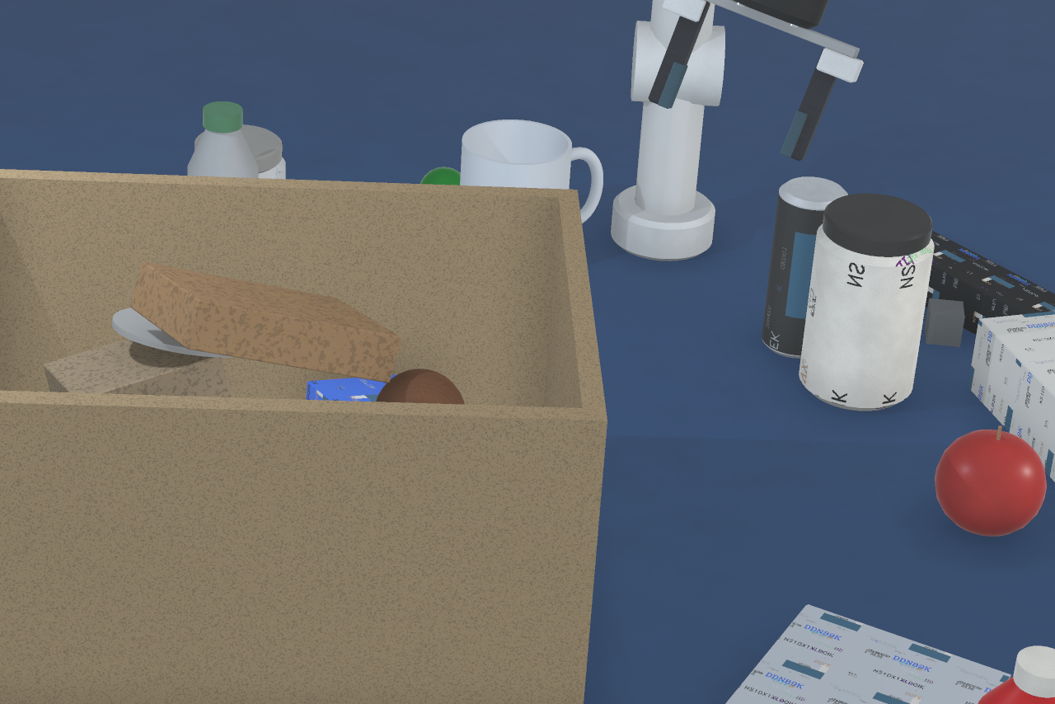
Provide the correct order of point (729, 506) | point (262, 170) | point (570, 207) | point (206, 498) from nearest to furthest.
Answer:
point (206, 498) → point (570, 207) → point (729, 506) → point (262, 170)

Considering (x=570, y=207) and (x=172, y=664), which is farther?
(x=570, y=207)

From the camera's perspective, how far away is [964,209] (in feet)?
7.070

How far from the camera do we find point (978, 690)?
1.498 metres

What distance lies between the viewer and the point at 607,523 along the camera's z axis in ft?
5.509

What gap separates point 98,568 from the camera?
1401 millimetres

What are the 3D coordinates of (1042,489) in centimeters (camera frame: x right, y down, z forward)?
(35.0, 9.3, 166.8)

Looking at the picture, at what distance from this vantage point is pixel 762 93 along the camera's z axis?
2359 mm

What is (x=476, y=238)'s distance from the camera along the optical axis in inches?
64.11

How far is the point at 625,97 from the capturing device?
233.1 cm

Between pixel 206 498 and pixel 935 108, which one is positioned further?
pixel 935 108

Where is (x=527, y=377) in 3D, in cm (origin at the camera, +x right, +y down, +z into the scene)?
(0.0, 1.7, 168.1)

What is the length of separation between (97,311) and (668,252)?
559 mm

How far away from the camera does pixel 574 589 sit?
142.1 cm

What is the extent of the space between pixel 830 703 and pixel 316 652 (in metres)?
0.311

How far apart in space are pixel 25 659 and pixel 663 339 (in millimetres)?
655

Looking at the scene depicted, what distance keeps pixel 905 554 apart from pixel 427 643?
392 mm

